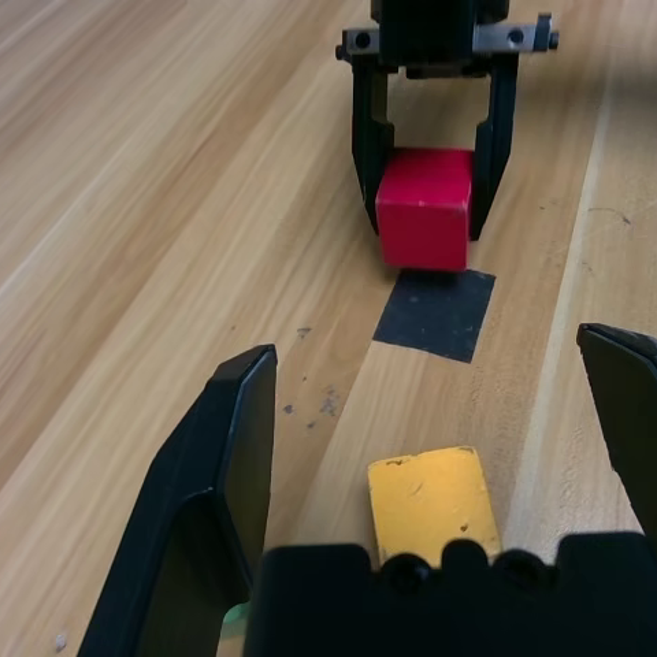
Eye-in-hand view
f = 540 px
the red block real width: 4.3cm
depth of the red block: 23.8cm
